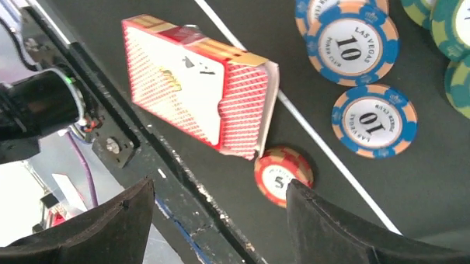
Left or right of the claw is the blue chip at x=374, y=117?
I'm going with right.

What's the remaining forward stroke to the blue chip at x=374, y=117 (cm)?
Roughly 2.5 centimetres ahead of the tips.

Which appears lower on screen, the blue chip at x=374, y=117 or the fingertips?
In the 2D image, the fingertips appear lower than the blue chip at x=374, y=117.

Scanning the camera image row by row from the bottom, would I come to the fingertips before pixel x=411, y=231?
No.

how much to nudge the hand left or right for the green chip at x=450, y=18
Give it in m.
Estimate: 0.081 metres right.

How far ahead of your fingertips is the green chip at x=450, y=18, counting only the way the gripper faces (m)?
0.020 metres.

